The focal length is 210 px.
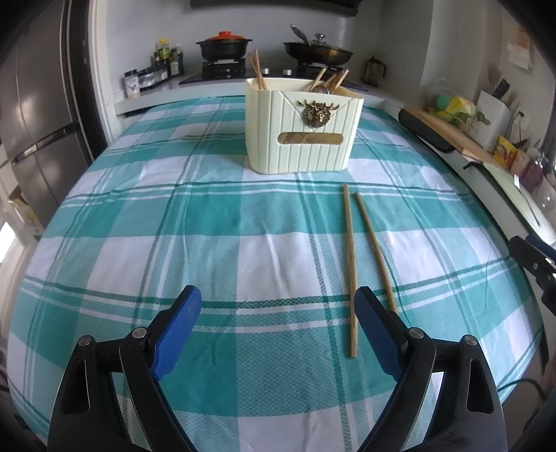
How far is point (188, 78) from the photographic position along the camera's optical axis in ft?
2.405

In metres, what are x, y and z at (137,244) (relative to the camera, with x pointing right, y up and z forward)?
(-0.157, -0.016, 0.206)

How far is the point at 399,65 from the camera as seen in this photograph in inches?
27.75

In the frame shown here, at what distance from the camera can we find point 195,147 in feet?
1.166

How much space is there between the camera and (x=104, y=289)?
16.4cm

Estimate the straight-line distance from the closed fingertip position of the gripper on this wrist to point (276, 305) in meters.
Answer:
0.053

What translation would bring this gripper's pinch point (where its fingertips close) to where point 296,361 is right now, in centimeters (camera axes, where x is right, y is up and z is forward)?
(1.6, -6.7, 1.2)

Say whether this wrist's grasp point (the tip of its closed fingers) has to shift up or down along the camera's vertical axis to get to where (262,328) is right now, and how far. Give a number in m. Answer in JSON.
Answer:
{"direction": "down", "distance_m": 0.045}

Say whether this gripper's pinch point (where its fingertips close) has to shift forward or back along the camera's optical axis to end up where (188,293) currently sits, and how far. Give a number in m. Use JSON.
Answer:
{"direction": "back", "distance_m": 0.030}

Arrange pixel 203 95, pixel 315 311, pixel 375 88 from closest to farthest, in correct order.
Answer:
pixel 315 311 < pixel 203 95 < pixel 375 88

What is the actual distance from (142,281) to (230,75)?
2.867 feet

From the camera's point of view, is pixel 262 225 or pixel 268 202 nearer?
pixel 262 225

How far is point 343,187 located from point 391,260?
130 millimetres

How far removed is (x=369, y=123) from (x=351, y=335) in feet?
1.889

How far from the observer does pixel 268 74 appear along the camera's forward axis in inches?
26.59

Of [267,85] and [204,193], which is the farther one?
[267,85]

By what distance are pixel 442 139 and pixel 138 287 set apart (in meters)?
0.678

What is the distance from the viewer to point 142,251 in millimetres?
201

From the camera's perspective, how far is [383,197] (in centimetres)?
29.0

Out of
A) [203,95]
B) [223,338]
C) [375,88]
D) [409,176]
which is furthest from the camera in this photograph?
[375,88]

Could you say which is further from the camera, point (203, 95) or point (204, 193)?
point (203, 95)

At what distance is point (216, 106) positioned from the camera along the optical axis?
21.18 inches

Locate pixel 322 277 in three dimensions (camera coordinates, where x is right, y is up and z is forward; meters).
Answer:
(0.043, -0.044, 0.196)

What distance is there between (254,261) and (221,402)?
0.132 meters

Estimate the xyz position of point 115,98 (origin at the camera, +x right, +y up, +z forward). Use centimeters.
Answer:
(-60.2, 48.9, 51.5)

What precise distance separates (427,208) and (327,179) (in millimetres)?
177

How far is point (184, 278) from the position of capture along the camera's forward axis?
186 millimetres
